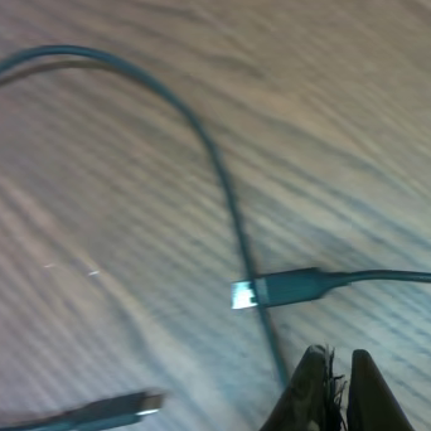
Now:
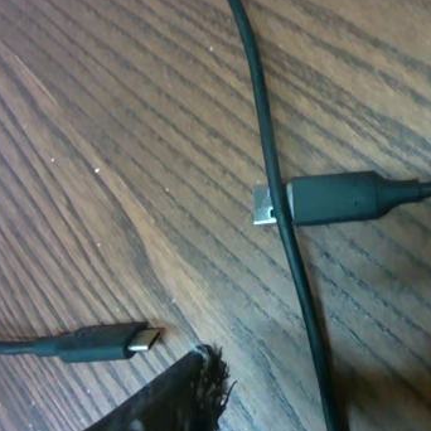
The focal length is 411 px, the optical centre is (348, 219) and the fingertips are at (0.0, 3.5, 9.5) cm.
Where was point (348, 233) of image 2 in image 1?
[300, 309]
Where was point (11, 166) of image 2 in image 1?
[6, 273]
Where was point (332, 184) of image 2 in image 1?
[291, 278]
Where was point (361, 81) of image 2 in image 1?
[302, 204]
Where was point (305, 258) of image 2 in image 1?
[273, 331]
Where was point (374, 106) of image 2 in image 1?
[313, 222]
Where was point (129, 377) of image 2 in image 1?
out of view
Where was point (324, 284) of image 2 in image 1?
[286, 347]
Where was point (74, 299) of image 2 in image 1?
[74, 381]
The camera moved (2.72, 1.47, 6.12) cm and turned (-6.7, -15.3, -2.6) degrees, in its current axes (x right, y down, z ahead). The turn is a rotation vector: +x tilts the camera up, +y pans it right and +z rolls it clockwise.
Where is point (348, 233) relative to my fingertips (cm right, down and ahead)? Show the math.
In image 1: (300, 309)
Lens distortion: small
With the camera's turn undone = (300, 309) rotated by (6.7, 15.3, 2.6) degrees = (407, 260)
Parallax in x = 407 − 348 = 59 px
Pixels from centre = 407 − 348 = 59 px
Depth = (focal length × move right − pixels from centre × move ahead) ÷ parallax = (411 × 2.72 − 59 × 6.12) ÷ 59 = (1117.92 − 361.08) ÷ 59 = 756.84 ÷ 59 = 12.8 cm
Right of the camera = (x − centre x) × depth ÷ focal length = (348 − 348) × 12.8 ÷ 411 = 0.0 cm
Down from the camera = (y − centre y) × depth ÷ focal length = (233 − 219) × 12.8 ÷ 411 = 0.4 cm
Offset = (right, down, depth) − fingertips = (0.0, 0.4, 12.8) − (0.0, 3.5, 9.5) = (0.0, -3.1, 3.3) cm
Between the fingers? no
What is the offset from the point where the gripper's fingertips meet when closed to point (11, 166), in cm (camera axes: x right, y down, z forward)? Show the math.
In image 1: (6, 273)
Lens distortion: small
With the camera's turn undone = (6, 273) rotated by (6.7, 15.3, 2.6) degrees = (162, 209)
Parallax in x = 162 − 11 = 151 px
Pixels from centre = 162 − 348 = -186 px
Depth = (focal length × move right − pixels from centre × move ahead) ÷ parallax = (411 × 2.72 − (-186) × 6.12) ÷ 151 = (1117.92 − (-1138.32)) ÷ 151 = 2256.24 ÷ 151 = 14.9 cm
Right of the camera = (x − centre x) × depth ÷ focal length = (11 − 348) × 14.9 ÷ 411 = -12.2 cm
Down from the camera = (y − centre y) × depth ÷ focal length = (166 − 219) × 14.9 ÷ 411 = -1.9 cm
Offset = (right, down, depth) − fingertips = (-12.2, -1.9, 14.9) − (0.0, 3.5, 9.5) = (-12.2, -5.4, 5.4) cm
Between the fingers? no
